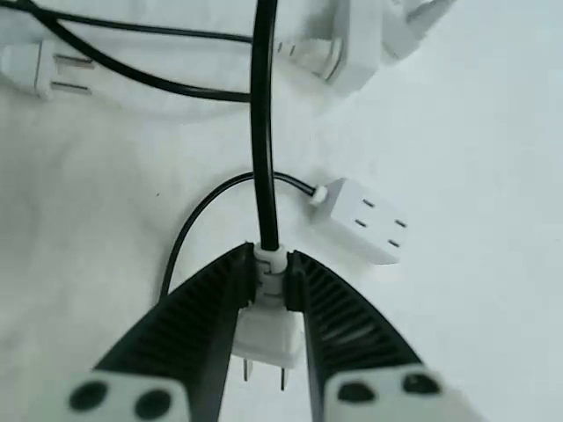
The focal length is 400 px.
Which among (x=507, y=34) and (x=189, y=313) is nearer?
(x=189, y=313)

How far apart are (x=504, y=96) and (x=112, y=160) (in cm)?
27.3

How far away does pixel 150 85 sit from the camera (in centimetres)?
18.9

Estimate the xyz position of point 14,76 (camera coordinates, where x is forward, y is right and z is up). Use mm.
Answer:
(168, -117, 58)

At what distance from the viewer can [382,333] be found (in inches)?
3.65

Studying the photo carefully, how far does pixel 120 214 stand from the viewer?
180mm

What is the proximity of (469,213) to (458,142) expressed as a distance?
48 millimetres

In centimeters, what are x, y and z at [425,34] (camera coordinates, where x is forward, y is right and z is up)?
(24.1, 8.2, 10.7)

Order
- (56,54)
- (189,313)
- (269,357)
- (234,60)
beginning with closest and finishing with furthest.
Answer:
(189,313) < (269,357) < (56,54) < (234,60)

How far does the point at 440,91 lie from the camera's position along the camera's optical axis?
0.27m

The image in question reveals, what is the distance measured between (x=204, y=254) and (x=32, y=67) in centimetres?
11.1

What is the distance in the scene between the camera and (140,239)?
0.18m

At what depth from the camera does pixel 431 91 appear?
0.872ft

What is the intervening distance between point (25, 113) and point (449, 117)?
244 mm

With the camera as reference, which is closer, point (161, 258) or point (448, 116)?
point (161, 258)

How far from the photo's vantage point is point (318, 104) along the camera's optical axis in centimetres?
22.9

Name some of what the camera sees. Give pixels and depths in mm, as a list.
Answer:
- white block (352,43): 215 mm
- white outlet socket (366,220): 207 mm

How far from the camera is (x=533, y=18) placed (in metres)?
0.33
